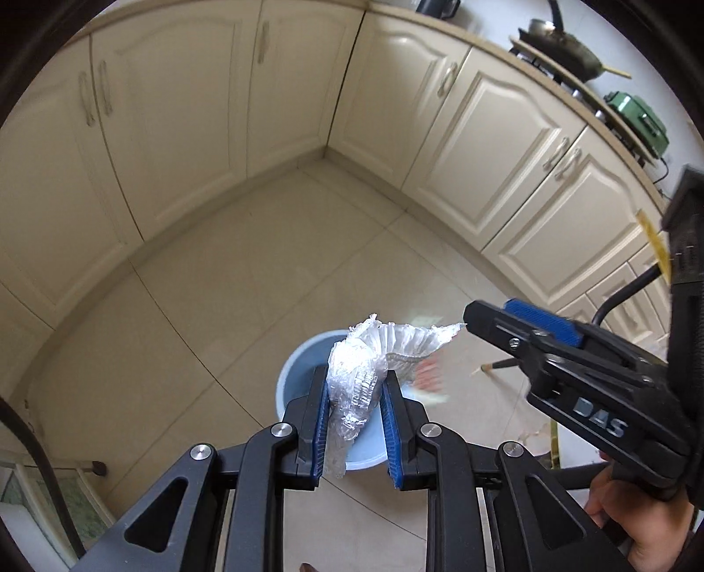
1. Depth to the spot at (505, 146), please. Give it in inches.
29.4 in
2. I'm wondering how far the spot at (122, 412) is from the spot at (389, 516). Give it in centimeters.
86.4 cm
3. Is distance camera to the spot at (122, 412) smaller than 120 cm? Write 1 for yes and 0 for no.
1
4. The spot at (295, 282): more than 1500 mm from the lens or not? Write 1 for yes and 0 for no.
0
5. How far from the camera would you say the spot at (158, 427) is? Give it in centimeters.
62.0 cm
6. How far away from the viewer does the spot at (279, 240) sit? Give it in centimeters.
103.2 cm
